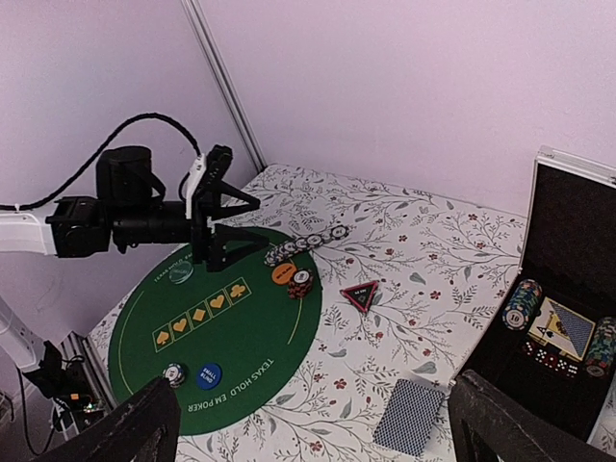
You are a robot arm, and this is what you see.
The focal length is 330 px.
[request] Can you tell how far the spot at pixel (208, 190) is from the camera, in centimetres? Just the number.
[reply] 37.9
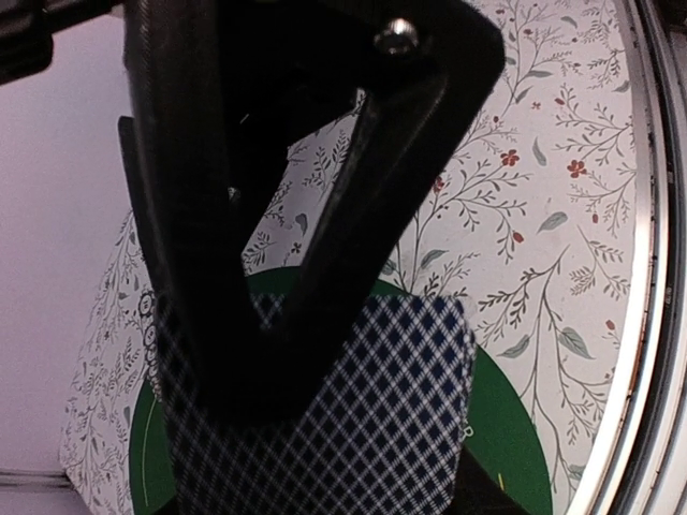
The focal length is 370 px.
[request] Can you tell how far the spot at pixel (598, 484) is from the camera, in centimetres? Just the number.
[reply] 18.7
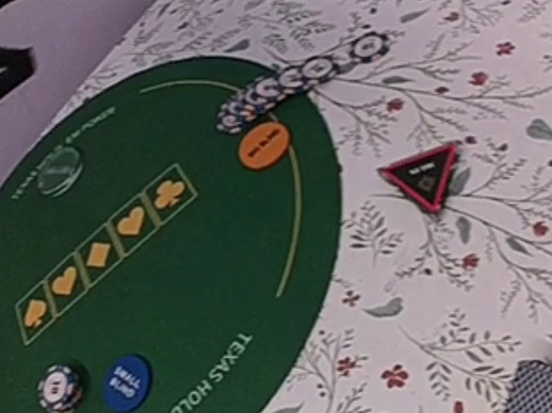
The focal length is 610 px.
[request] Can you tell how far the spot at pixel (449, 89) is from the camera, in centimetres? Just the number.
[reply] 48.2
